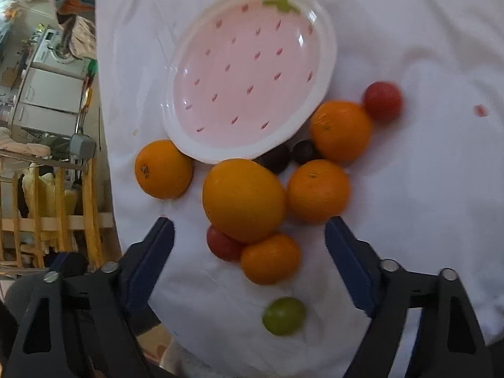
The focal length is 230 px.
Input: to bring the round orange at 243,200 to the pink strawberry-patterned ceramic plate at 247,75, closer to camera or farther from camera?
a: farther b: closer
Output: a
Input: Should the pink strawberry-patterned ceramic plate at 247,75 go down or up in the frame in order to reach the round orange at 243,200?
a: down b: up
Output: a
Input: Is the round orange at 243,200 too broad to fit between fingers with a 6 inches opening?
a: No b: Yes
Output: a
